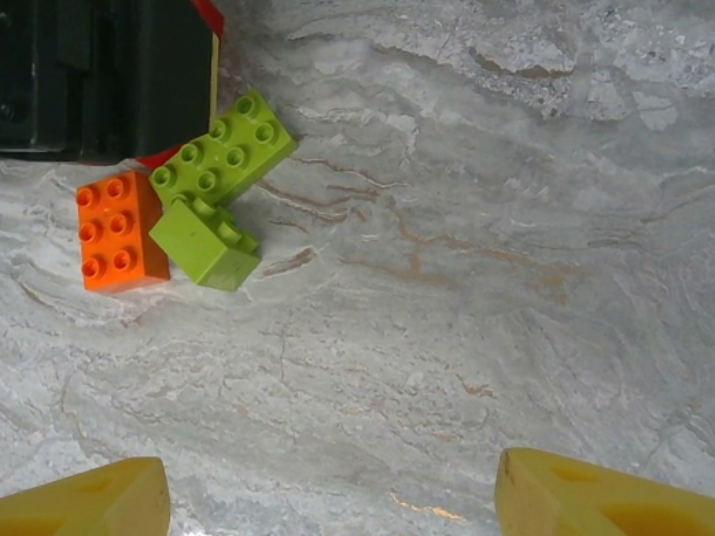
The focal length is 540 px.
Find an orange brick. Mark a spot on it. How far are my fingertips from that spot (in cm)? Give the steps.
Where the fingertips would meet: at (331, 478), depth ≈ 9.3 cm
Orange brick: at (118, 232), depth ≈ 22.6 cm
Forward = object depth - fingertip depth = 22.6 - 9.3 = 13.3 cm
Right of the fingertips ≈ -8.9 cm
Down from the fingertips ≈ -5.4 cm
Straight-line distance = sqrt(forward^2 + right^2 + down^2) = sqrt(13.3^2 + (-8.9)^2 + (-5.4)^2) = 16.9 cm
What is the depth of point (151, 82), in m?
0.164
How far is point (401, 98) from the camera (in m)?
0.220
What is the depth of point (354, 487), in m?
0.207
